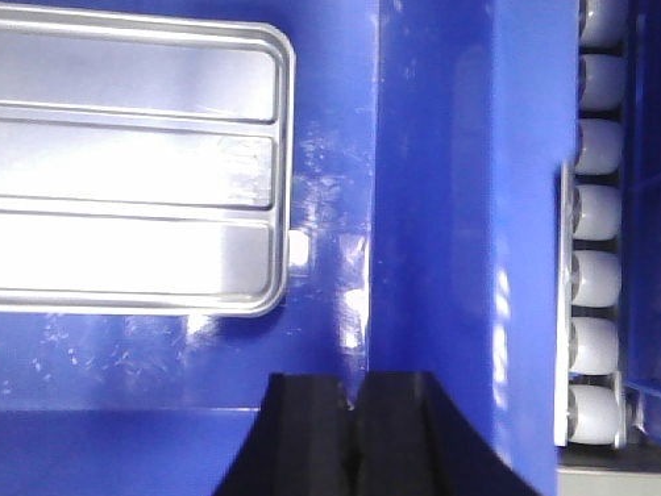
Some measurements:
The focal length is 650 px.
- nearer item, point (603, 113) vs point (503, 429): point (503, 429)
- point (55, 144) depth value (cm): 32.2
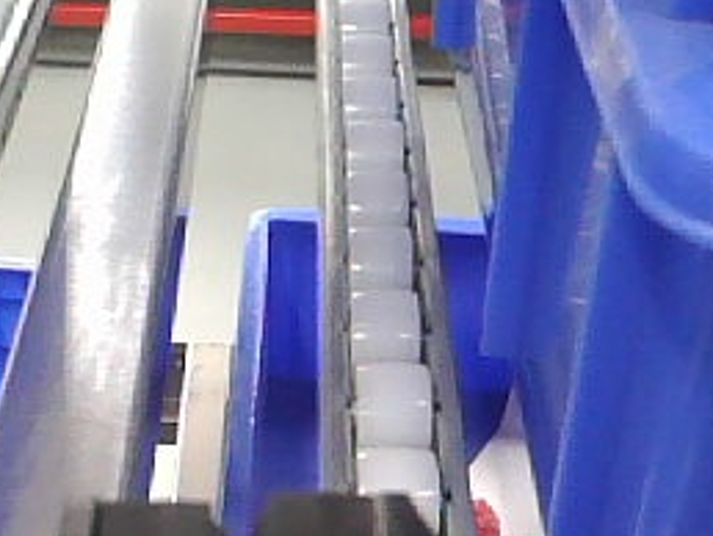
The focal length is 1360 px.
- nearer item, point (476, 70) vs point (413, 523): point (413, 523)
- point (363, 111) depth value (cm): 56.4
